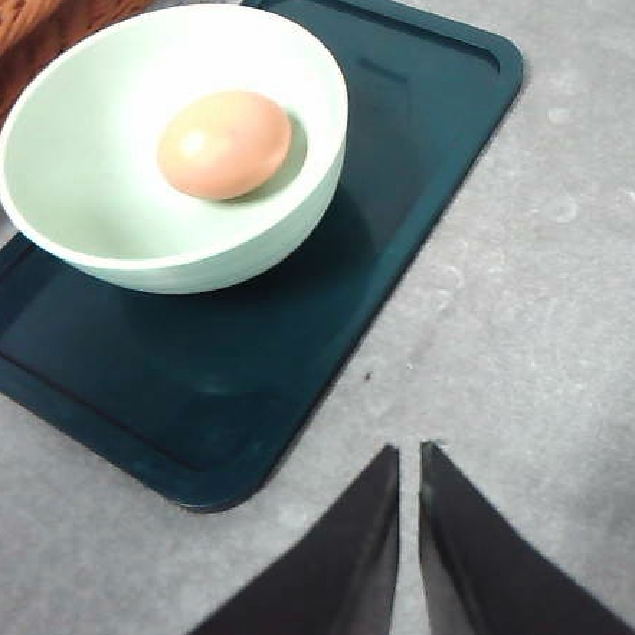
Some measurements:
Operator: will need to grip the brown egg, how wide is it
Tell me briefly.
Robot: 2.3 in, roughly.
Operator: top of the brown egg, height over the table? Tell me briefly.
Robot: It reaches 1.6 in.
